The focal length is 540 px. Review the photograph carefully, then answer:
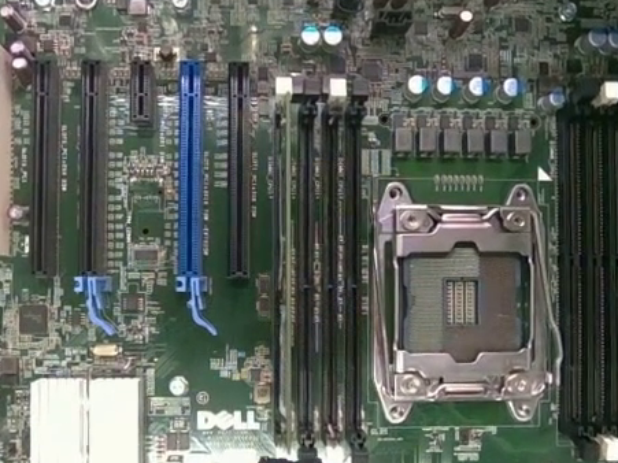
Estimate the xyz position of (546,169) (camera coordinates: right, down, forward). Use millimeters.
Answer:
(105, -27, 250)

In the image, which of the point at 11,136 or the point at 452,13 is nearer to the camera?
the point at 11,136

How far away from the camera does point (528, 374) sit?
0.23 m

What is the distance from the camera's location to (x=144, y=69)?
0.23 m

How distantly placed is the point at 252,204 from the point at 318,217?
2.9 cm

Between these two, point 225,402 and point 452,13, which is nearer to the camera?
point 225,402

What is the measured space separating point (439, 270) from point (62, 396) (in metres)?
0.17

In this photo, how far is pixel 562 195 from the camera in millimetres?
247

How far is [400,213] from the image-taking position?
0.776ft

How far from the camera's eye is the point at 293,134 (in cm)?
23.7

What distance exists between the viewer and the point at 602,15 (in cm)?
26.1

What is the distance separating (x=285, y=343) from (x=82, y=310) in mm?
88

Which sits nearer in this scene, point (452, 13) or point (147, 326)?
point (147, 326)

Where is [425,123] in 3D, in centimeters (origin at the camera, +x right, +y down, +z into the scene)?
(5.1, -4.7, 24.6)

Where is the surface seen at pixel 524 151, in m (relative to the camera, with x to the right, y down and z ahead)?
(0.092, -0.034, 0.243)

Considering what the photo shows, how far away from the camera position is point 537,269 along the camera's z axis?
24.3 centimetres

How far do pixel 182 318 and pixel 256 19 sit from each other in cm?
13.5

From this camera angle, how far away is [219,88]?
0.783 feet

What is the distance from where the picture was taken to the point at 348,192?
23.8cm

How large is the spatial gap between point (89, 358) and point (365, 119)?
6.21 inches

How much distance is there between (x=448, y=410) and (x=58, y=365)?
6.68 inches
